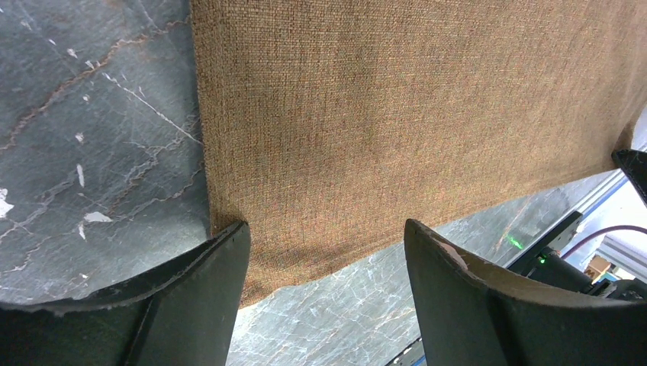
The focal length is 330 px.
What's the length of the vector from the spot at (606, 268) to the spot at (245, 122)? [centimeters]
about 92.8 centimeters
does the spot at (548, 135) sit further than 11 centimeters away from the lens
yes
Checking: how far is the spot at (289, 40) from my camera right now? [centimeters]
about 11.8 centimeters
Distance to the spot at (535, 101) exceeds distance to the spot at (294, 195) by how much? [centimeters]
about 7.3 centimeters
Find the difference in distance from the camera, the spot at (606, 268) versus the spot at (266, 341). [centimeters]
about 52.9 centimeters
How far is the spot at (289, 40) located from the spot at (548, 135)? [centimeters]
about 24.1 centimeters
